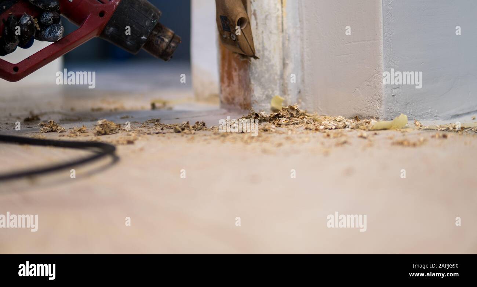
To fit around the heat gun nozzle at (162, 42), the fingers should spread 3.8 cm.
